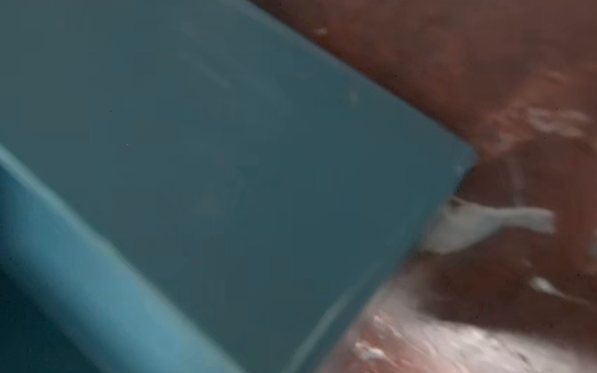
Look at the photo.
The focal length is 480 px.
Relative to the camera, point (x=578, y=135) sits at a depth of 7.4 centimetres.
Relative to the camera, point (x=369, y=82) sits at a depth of 9.2 centimetres.
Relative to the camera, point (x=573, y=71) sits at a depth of 7.1 centimetres.
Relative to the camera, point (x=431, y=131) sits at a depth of 8.6 centimetres.
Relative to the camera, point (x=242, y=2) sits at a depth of 10.1 centimetres.
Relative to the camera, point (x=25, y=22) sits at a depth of 7.8 centimetres.
